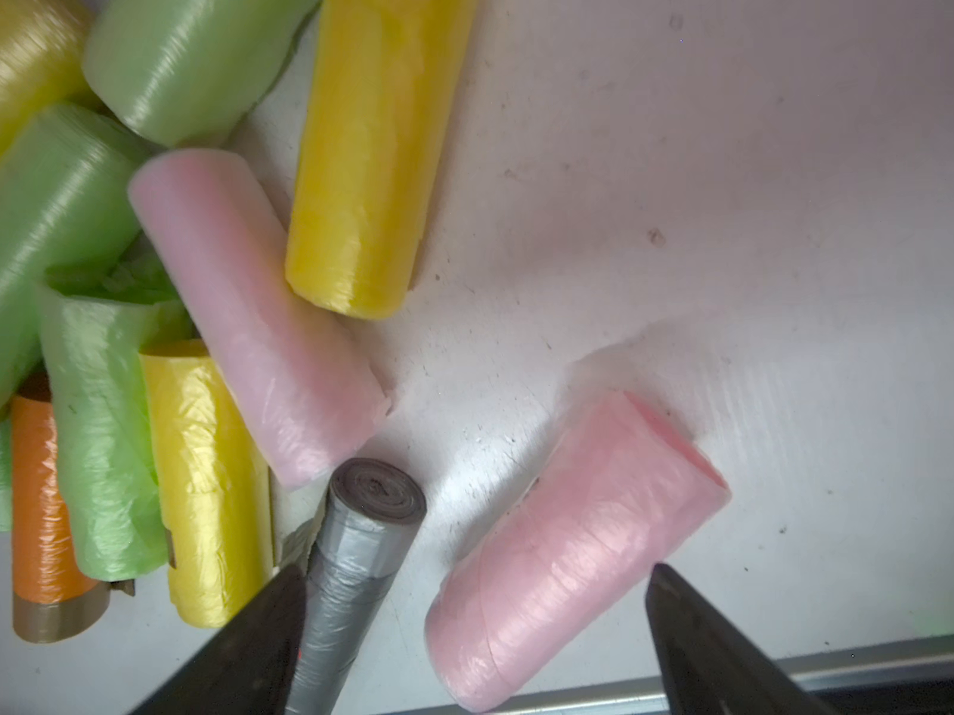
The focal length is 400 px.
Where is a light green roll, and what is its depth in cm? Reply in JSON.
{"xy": [183, 63], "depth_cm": 15.7}
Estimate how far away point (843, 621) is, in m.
0.173
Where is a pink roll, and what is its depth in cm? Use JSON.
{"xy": [310, 400], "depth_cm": 16.5}
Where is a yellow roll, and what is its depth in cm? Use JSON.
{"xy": [394, 46], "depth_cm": 13.4}
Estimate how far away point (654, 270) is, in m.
0.163
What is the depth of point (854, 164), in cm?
14.3
